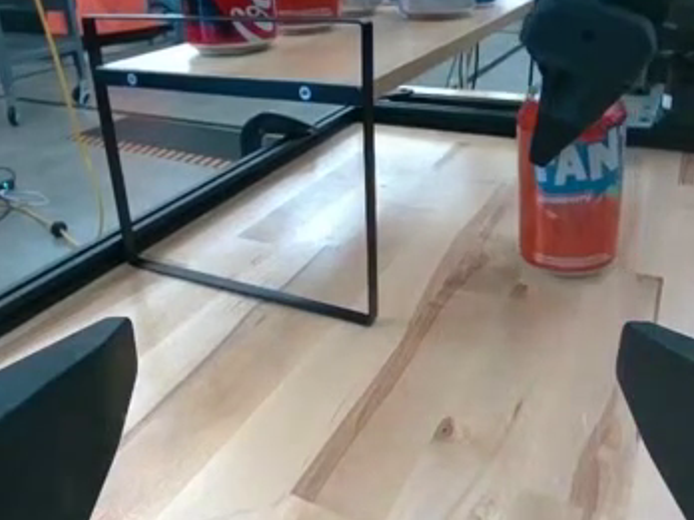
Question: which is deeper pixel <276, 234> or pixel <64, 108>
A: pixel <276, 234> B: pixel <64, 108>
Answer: B: pixel <64, 108>

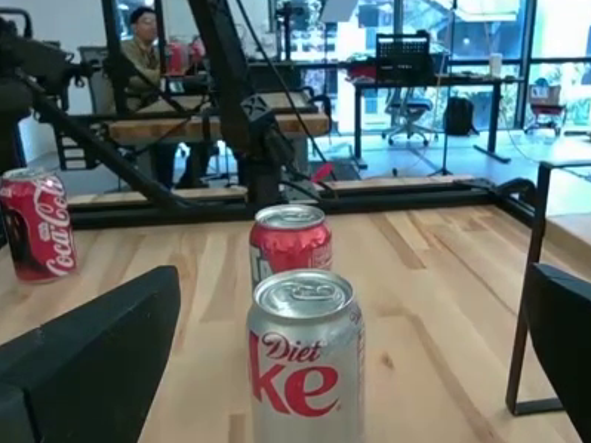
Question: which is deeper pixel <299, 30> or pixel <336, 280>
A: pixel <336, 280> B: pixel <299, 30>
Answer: B: pixel <299, 30>

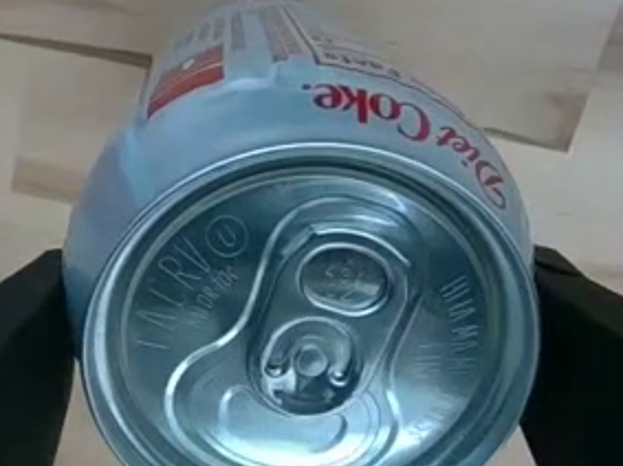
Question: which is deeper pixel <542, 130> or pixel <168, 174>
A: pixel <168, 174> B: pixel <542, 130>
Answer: B: pixel <542, 130>

